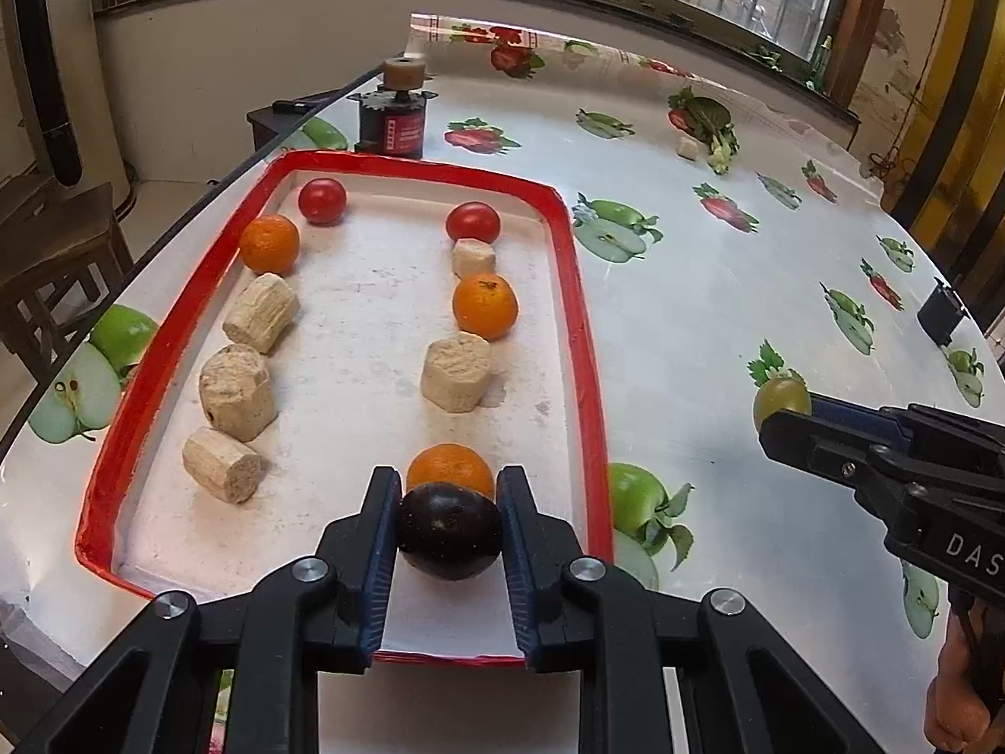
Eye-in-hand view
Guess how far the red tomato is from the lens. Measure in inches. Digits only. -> 11.1
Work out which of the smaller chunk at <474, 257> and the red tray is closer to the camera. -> red tray
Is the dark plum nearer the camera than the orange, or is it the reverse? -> dark plum
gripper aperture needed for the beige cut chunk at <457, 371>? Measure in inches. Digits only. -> 1.2
